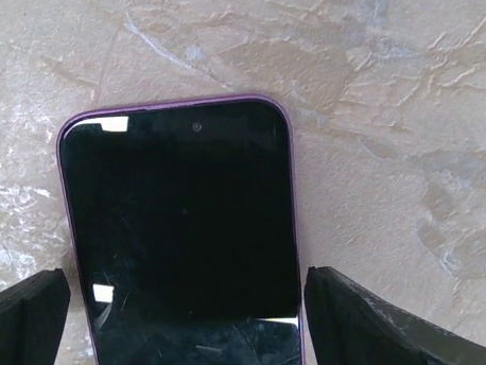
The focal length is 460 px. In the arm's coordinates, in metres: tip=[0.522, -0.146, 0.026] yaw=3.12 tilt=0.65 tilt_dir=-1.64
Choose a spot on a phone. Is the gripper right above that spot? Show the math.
Phone: pixel (177, 167)
Going straight down, the gripper lands at: (187, 272)
Error right in the picture ≈ -0.004 m
Error up in the picture ≈ 0.036 m
Picture right, in the arm's axes = (cos(yaw), sin(yaw)) = (cos(3.12), sin(3.12)) = (-1.000, 0.022)
Picture up, in the arm's axes = (-sin(yaw), cos(yaw)) = (-0.022, -1.000)
Move = error right · picture right + error up · picture up = -0.004 · (-1.000, 0.022) + 0.036 · (-0.022, -1.000) = (0.003, -0.036) m
Target = tip + move = (0.522, -0.146) + (0.003, -0.036) = (0.525, -0.182) m
Length of the move = √(0.003² + (-0.036)²) = 0.036 m
Lined up (within 0.02 m)? 0.036 ≥ 0.02, so no
